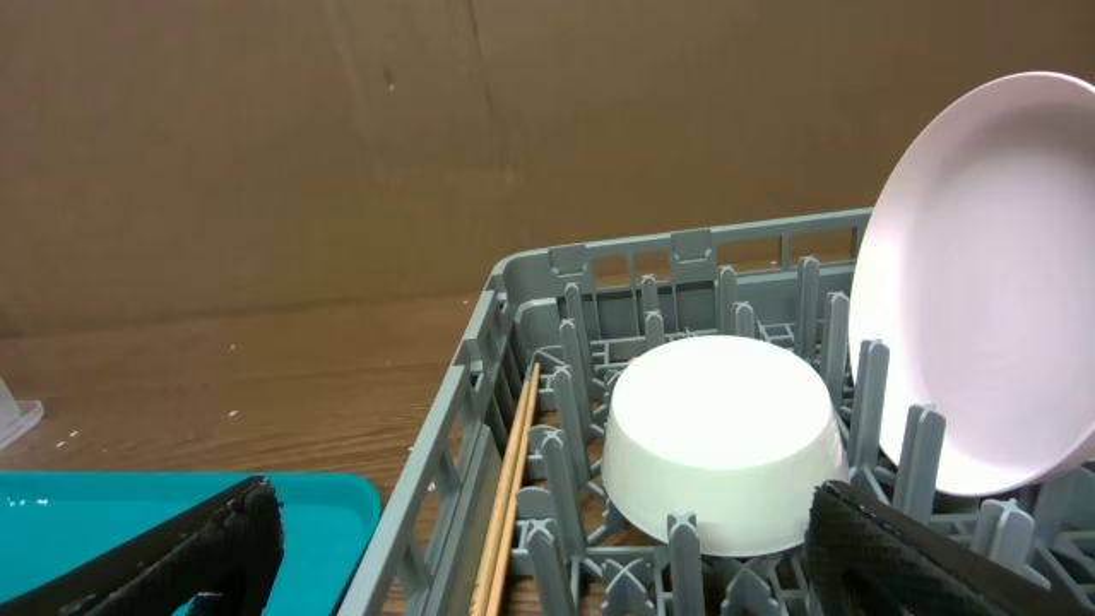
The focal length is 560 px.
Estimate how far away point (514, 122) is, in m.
0.569
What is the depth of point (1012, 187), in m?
0.245
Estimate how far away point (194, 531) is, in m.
0.073
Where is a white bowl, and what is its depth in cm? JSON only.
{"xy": [724, 447], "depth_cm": 22.6}
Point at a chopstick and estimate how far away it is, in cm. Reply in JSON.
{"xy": [488, 562], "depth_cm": 27.5}
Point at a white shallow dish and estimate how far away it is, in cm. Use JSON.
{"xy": [976, 266], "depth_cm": 26.1}
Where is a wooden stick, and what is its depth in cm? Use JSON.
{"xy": [522, 454], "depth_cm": 35.3}
